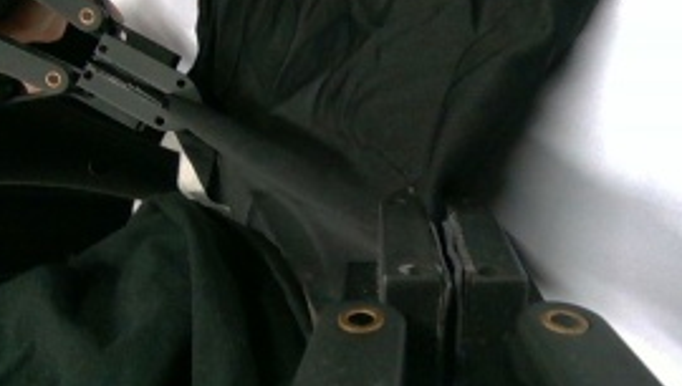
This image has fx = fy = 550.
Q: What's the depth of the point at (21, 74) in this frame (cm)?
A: 19.2 cm
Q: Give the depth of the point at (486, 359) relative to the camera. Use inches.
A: 3.2 in
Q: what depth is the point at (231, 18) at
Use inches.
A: 8.2 in
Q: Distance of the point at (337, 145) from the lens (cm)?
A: 17.5 cm
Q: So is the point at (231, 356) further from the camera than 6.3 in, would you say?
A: yes
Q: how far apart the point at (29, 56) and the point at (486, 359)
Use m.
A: 0.182 m
